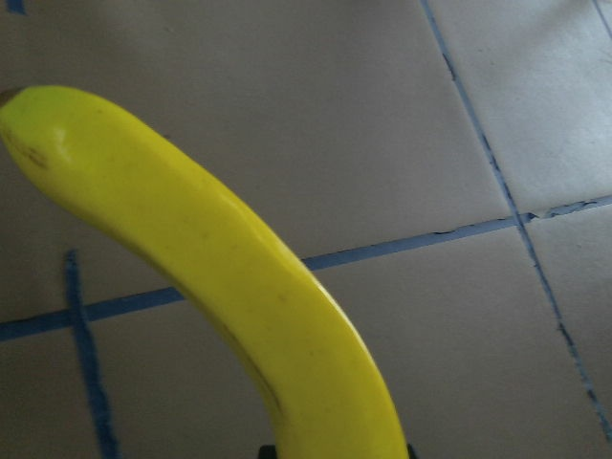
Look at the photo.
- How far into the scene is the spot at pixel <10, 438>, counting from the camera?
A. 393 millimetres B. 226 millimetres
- B. 226 millimetres
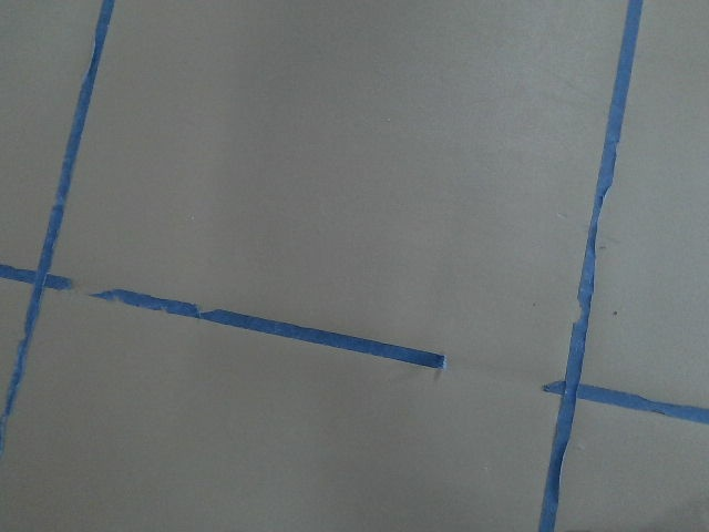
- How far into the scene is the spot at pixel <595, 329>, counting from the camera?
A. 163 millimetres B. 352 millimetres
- B. 352 millimetres
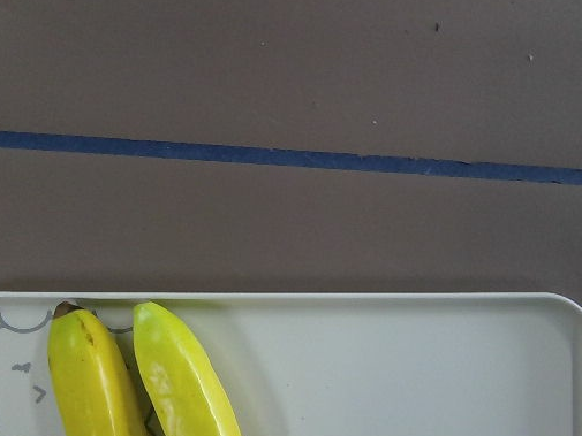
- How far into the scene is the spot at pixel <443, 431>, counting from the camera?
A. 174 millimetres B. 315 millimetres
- B. 315 millimetres
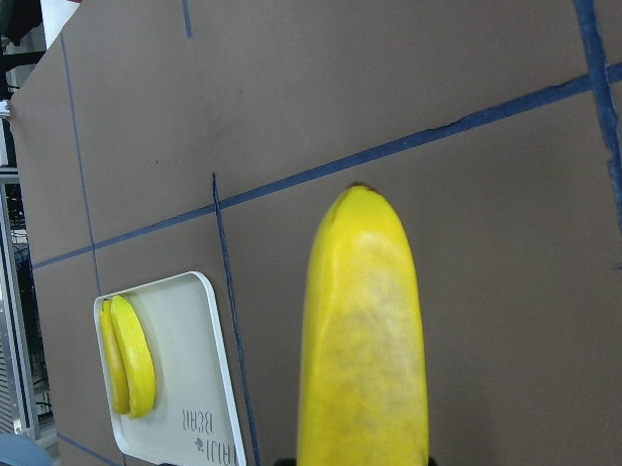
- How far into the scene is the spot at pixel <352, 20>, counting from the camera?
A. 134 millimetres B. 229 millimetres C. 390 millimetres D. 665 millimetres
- C. 390 millimetres
